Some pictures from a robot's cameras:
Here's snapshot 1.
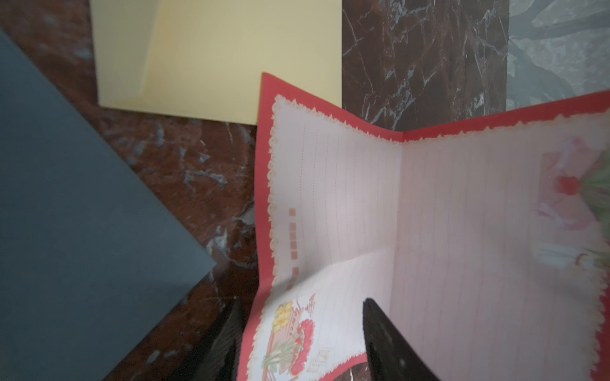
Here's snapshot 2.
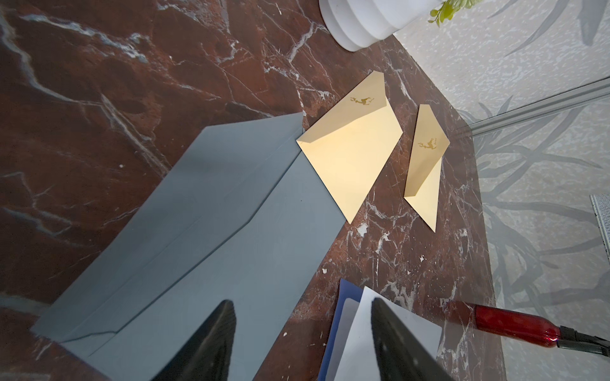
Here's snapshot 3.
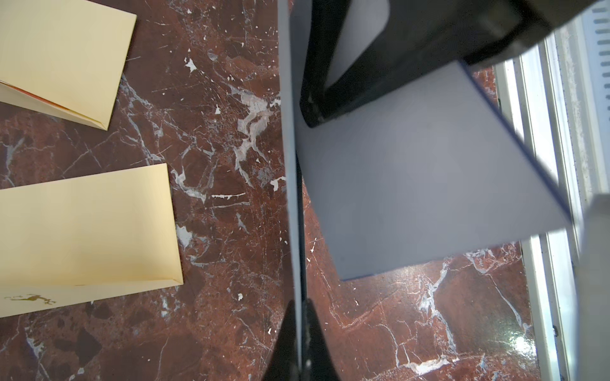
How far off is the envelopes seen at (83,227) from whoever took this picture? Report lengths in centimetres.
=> About 20.3 cm
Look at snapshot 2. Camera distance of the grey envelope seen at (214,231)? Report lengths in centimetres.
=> About 15.9 cm
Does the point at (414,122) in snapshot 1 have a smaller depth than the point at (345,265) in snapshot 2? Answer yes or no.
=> Yes
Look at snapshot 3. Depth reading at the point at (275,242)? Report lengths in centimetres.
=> About 21.0 cm
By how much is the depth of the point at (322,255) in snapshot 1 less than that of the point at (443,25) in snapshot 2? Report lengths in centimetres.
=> 31.0 cm
